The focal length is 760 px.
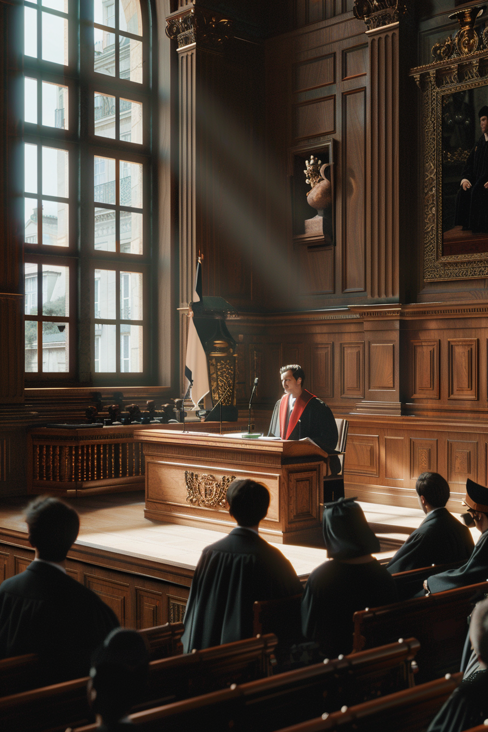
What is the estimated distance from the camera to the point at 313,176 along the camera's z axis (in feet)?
28.6

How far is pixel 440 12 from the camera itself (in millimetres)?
7566

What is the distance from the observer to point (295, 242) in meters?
9.03

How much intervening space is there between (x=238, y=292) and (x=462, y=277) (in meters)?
2.81

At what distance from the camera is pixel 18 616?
2.41m

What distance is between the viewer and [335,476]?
598 cm

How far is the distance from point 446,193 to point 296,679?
6318 mm

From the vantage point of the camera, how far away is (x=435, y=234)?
762cm

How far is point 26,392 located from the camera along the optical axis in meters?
7.83

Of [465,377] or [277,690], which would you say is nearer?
[277,690]

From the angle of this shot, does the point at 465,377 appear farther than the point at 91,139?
No

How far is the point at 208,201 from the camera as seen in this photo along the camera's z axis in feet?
29.4

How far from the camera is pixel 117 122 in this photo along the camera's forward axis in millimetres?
9000

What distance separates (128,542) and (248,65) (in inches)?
245

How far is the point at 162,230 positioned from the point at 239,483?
652 cm

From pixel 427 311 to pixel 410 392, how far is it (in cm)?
84

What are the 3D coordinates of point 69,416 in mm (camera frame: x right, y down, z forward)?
(-1863, 543, 8117)

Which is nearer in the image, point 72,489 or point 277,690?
point 277,690

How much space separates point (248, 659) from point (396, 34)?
6.91 meters

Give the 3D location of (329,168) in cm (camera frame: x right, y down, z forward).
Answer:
(96, -223, 857)

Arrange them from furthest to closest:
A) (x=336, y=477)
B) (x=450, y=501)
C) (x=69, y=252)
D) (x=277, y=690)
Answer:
1. (x=69, y=252)
2. (x=450, y=501)
3. (x=336, y=477)
4. (x=277, y=690)

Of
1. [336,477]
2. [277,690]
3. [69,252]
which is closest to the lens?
[277,690]

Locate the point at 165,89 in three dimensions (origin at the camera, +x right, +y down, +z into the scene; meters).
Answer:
(-0.94, -3.35, 9.20)
